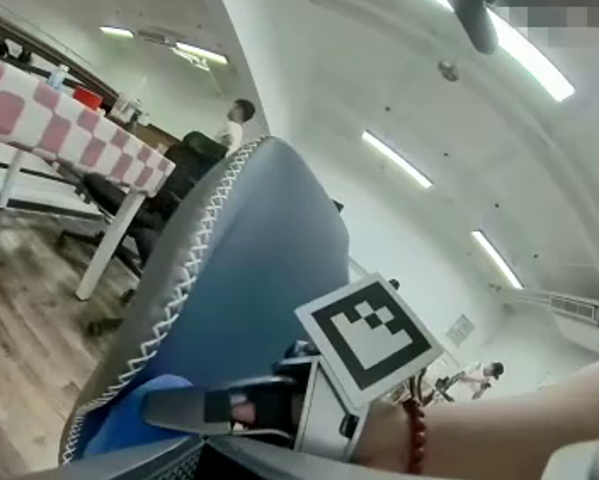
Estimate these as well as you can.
From the camera, how far is pixel (148,104) (m)? Roughly is fine. Just the number.
5.0

Distance from camera: which is greater, pixel (213,75) or pixel (383,288)?
pixel (213,75)

Which is farther away in this picture, pixel (203,125) or pixel (385,99)?
pixel (203,125)

How far does pixel (388,271) lie from the point of view of this shot (m)? Roughly is fine. Just the number.
5.3

Taking 0.3 m as the threshold, is pixel (51,297) beyond it from the camera?
Yes

